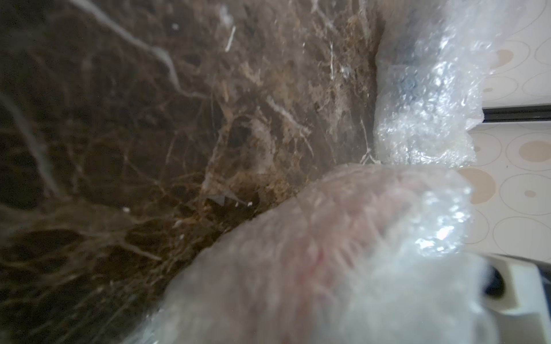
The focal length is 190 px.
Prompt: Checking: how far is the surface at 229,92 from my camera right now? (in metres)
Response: Around 0.095 metres.

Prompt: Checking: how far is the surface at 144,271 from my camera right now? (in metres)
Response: Around 0.079 metres.

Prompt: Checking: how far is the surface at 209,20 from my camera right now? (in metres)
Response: Around 0.084 metres.

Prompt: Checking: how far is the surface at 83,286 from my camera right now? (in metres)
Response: Around 0.066 metres.

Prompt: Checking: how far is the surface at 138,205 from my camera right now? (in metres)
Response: Around 0.075 metres.

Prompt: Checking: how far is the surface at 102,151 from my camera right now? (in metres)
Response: Around 0.065 metres.

